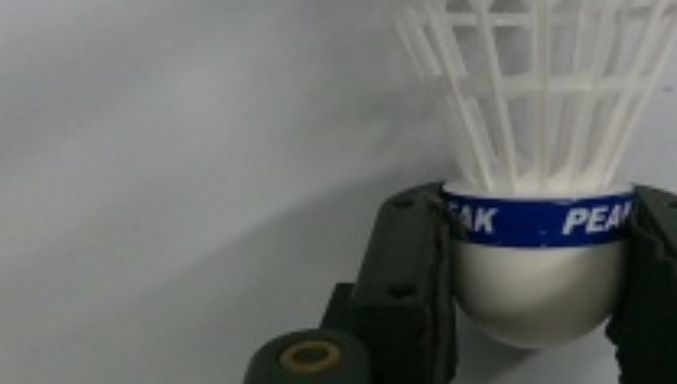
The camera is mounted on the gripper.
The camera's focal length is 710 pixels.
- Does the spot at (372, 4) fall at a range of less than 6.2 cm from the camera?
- No.
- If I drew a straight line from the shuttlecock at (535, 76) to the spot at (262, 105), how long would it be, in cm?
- Approximately 6.5 cm.
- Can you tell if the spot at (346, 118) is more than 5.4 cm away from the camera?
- Yes.
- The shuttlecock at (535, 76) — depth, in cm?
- Approximately 6.9 cm.
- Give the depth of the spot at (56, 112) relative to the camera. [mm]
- Approximately 129 mm.
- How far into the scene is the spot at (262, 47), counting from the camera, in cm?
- Approximately 12.6 cm.
